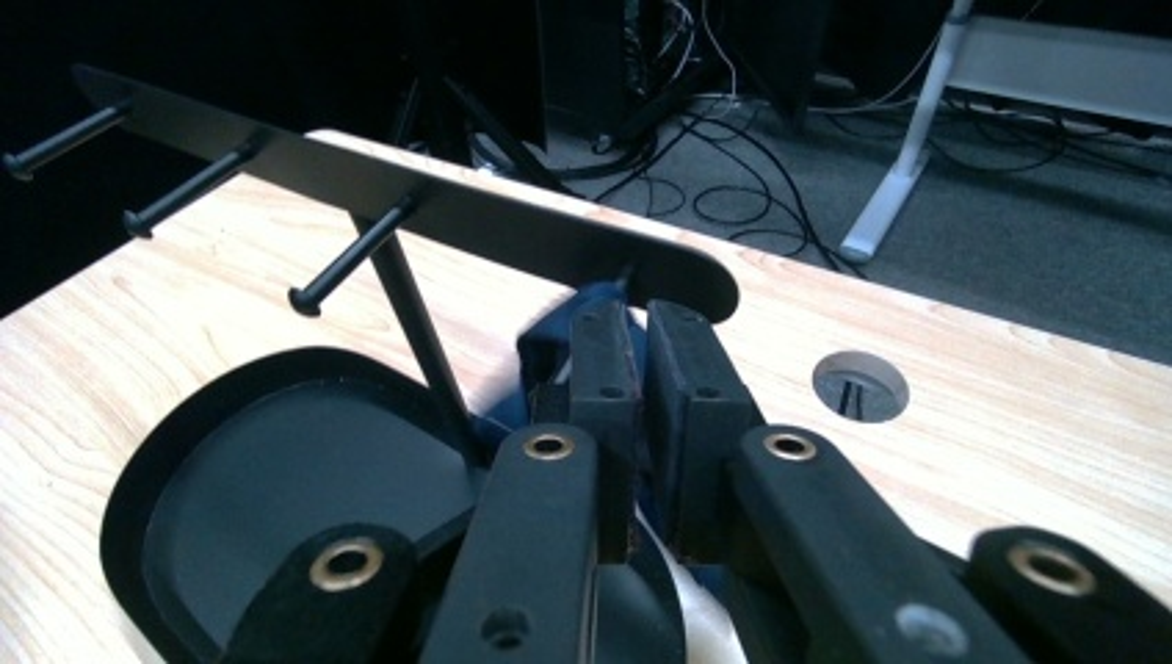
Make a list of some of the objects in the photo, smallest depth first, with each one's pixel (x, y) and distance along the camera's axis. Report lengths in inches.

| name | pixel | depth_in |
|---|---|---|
| white metal desk leg | [877, 217] | 54.5 |
| black cable | [639, 150] | 67.2 |

